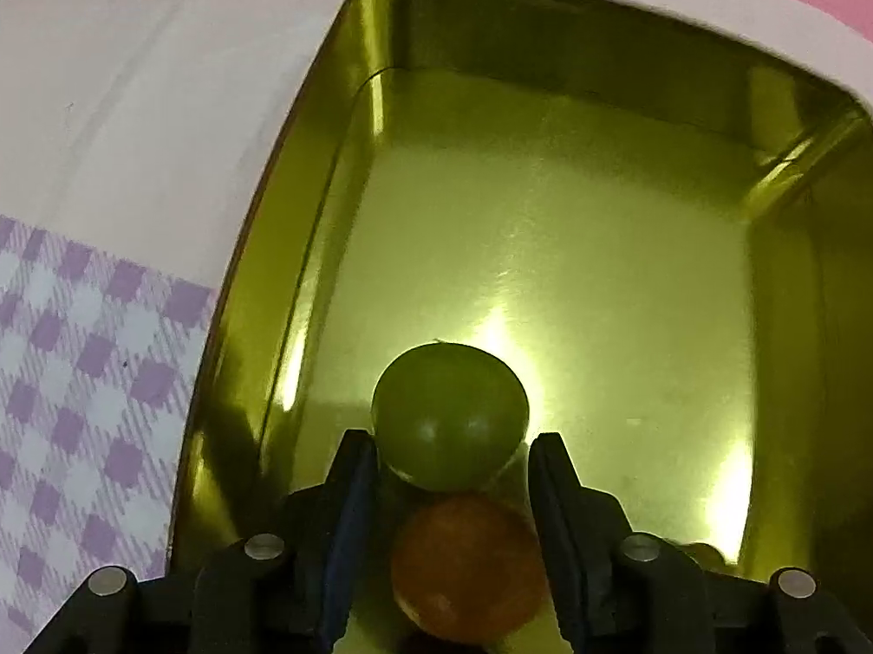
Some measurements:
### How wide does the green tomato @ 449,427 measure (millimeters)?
about 33 millimeters

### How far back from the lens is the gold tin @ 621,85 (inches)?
about 6.5 inches

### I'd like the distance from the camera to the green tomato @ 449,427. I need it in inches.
about 4.0 inches

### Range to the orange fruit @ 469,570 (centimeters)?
about 10.1 centimeters

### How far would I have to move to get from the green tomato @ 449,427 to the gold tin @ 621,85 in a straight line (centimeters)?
about 13.1 centimeters

